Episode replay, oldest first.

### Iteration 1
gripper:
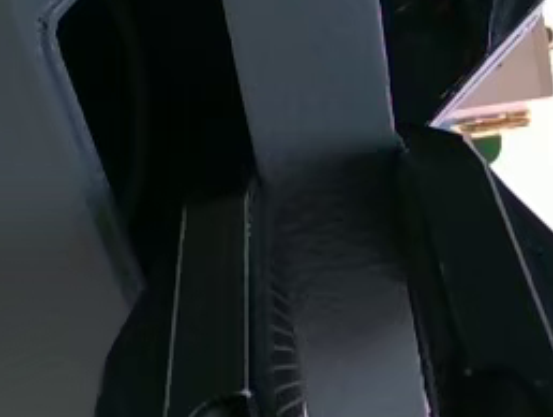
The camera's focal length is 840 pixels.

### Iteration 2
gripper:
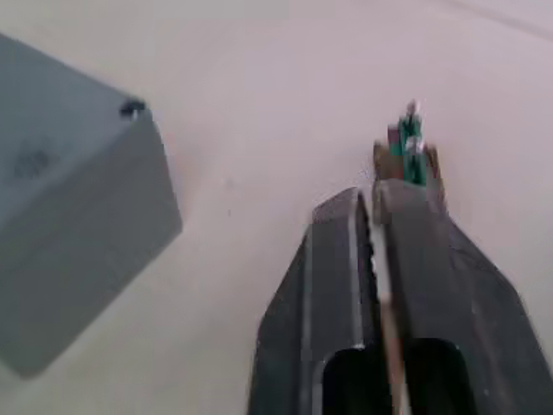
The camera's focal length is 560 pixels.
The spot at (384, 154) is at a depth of 203 millimeters.
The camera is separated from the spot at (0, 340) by 146 millimeters.
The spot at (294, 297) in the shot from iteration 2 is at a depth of 74 millimeters.
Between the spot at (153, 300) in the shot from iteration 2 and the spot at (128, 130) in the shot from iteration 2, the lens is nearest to the spot at (128, 130) in the shot from iteration 2.
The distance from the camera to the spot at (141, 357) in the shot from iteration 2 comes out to 166 millimeters.
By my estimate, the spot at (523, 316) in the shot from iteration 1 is 66 millimeters from the camera.
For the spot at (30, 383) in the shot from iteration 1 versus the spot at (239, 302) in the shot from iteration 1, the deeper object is the spot at (30, 383) in the shot from iteration 1.
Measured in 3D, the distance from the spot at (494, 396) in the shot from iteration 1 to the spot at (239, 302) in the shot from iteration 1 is 21 millimeters.
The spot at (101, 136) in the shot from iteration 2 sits 146 millimeters from the camera.
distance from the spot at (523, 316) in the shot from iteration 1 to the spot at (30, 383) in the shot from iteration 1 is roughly 62 millimeters
